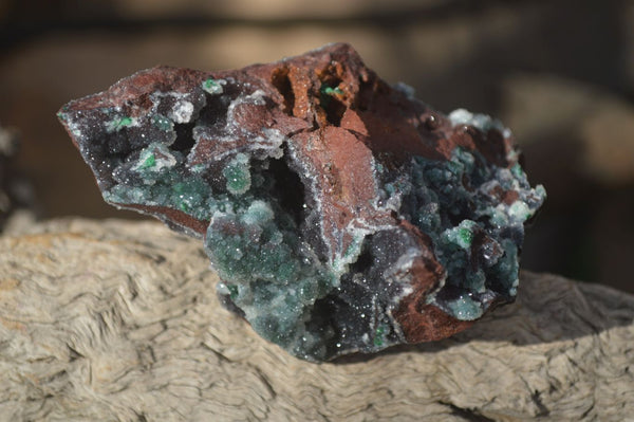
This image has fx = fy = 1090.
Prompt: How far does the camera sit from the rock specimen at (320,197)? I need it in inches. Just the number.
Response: 8.7

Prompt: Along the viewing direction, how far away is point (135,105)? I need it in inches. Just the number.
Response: 8.8

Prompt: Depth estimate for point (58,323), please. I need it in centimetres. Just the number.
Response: 24.3

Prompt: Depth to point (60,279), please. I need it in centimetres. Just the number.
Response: 25.4

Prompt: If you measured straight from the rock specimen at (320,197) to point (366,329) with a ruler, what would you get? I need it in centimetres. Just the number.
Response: 3.0

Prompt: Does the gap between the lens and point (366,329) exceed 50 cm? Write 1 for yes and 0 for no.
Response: 0

